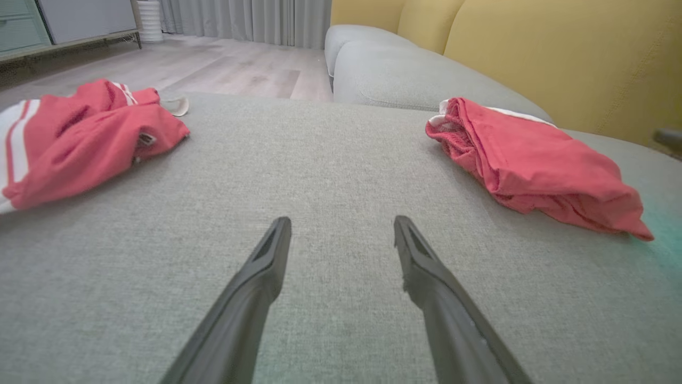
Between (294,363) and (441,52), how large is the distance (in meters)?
1.834

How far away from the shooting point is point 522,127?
250 mm

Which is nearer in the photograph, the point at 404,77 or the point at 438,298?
the point at 438,298

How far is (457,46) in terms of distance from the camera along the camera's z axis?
4.421 ft

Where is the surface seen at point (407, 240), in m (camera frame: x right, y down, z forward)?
(0.023, 0.013, 0.091)

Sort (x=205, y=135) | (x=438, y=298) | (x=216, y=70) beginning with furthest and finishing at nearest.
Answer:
(x=216, y=70), (x=205, y=135), (x=438, y=298)

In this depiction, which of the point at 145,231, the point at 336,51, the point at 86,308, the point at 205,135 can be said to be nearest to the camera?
the point at 86,308

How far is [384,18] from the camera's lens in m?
2.391

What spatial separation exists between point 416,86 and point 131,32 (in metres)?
2.712

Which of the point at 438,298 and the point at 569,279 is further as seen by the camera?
the point at 569,279

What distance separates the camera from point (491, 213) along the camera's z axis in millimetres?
214

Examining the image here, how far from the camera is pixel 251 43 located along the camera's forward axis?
3.023 m

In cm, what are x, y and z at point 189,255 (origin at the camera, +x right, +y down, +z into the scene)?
(-9.4, 3.1, 15.9)

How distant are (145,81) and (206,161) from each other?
184.4 centimetres

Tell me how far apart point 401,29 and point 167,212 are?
2.709 meters

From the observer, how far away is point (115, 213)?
0.175 meters

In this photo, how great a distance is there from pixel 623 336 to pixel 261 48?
346.2 centimetres

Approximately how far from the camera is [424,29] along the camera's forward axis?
174.2 centimetres

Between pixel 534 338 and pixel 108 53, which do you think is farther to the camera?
pixel 108 53

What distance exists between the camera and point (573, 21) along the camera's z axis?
0.692 m

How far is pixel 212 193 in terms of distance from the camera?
199mm

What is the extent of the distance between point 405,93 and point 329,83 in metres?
1.498

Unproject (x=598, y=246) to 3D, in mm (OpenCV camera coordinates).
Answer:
(206, 34, 201)
